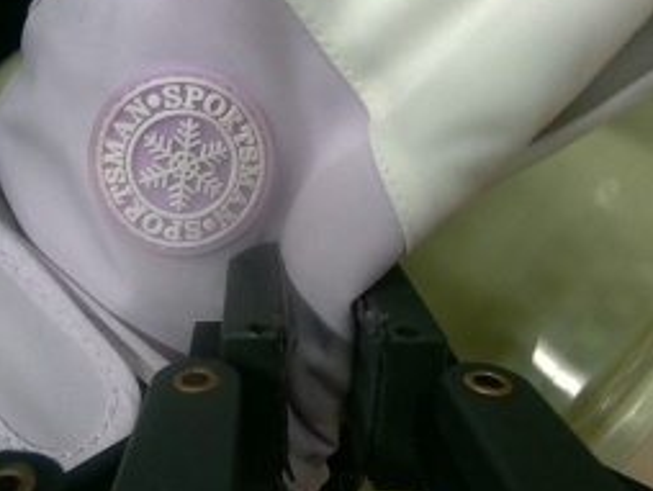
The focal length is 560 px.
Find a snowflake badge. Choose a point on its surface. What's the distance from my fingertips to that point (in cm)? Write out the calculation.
Where the fingertips would meet: at (297, 312), depth ≈ 11.2 cm
Snowflake badge: at (181, 142), depth ≈ 9.1 cm
Forward = object depth − fingertip depth = 9.1 − 11.2 = -2.1 cm
Right of the fingertips ≈ -2.1 cm
Down from the fingertips ≈ -2.9 cm
Total distance = √(forward² + right² + down²) = √((-2.1)² + (-2.1)² + (-2.9)²) = 4.2 cm
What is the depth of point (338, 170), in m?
0.091
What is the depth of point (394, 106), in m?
0.088
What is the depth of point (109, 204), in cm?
9.3
